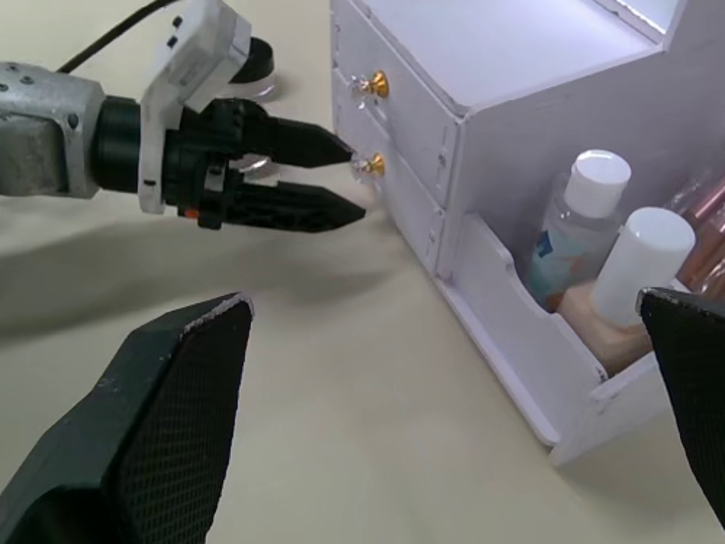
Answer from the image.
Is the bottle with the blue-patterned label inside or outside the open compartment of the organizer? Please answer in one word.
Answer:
Inside
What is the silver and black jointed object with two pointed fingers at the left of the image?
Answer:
It is a robotic arm with a gripper.
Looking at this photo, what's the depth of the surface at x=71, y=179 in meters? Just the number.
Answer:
0.294
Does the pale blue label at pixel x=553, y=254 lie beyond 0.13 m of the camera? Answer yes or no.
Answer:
Yes.
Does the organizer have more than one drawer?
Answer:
Yes, the organizer has more than one drawer.
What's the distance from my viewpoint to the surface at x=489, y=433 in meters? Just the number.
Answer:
0.275
